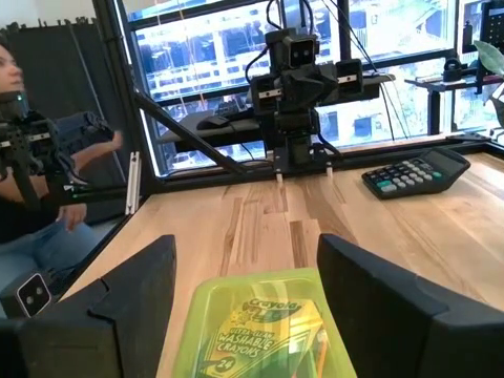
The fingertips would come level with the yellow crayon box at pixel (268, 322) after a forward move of 17.8 centimetres.
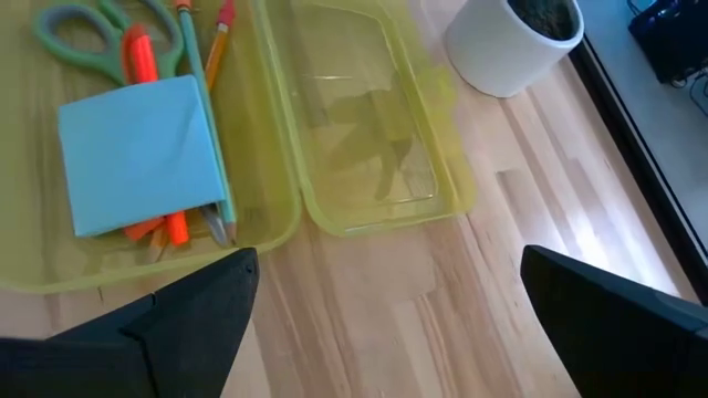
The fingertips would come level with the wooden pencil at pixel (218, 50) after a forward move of 17.6 centimetres.
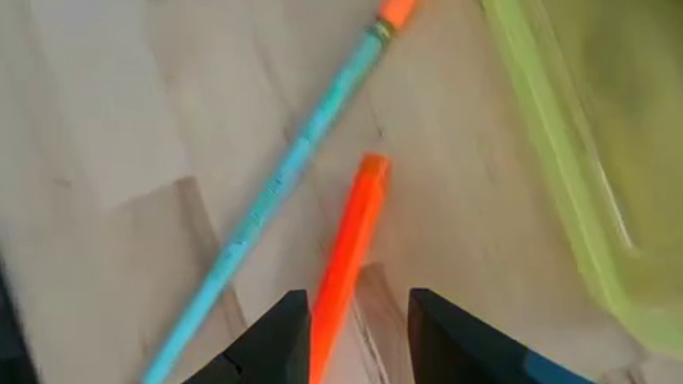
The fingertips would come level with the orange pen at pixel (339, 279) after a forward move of 6.2 centimetres.
